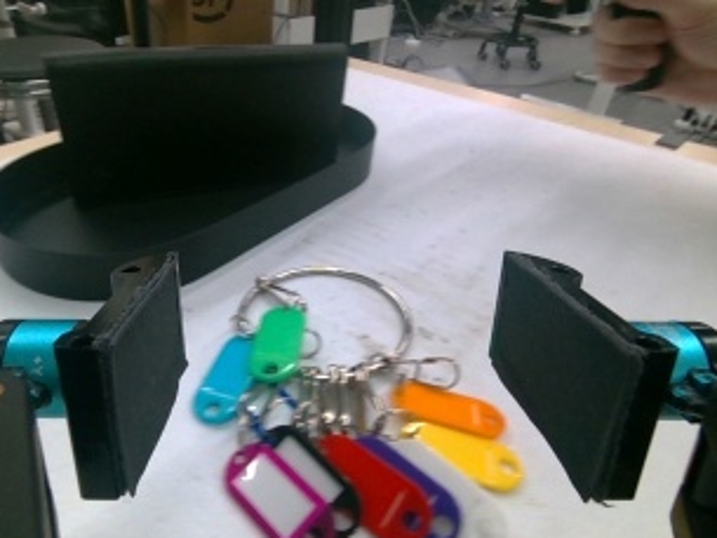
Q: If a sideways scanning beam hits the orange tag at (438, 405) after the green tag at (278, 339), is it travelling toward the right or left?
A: right
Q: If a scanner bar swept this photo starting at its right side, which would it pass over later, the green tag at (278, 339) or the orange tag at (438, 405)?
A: the green tag
